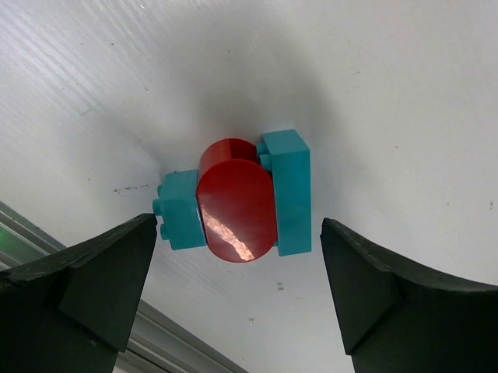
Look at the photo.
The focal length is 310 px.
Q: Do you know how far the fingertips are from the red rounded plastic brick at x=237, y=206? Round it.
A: about 1 cm
